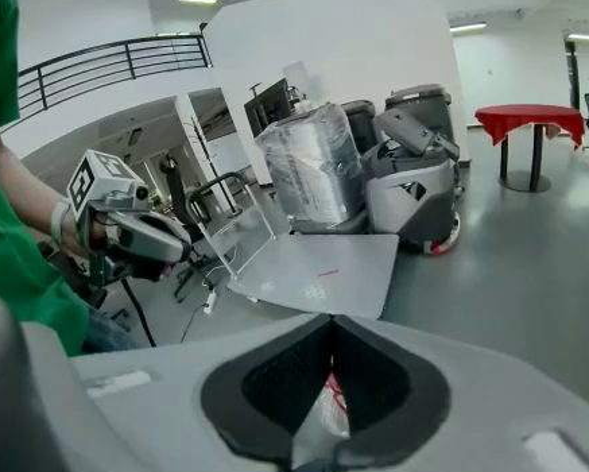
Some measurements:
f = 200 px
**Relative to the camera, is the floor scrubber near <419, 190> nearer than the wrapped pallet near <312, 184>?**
Yes

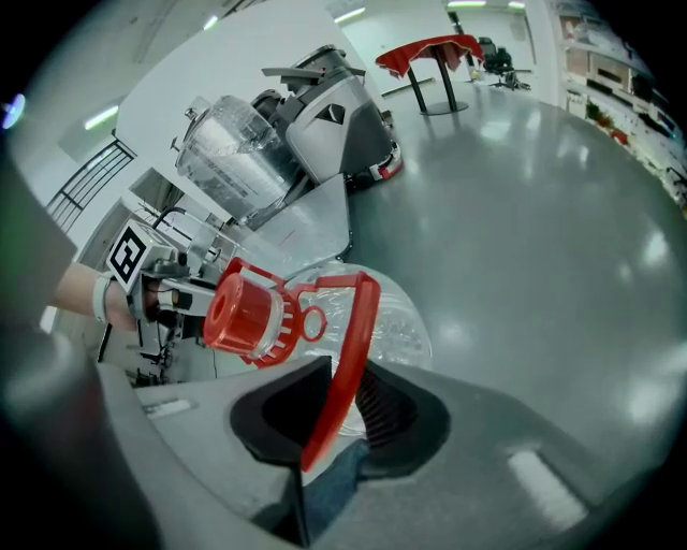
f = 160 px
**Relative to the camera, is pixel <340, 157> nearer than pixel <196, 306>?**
No

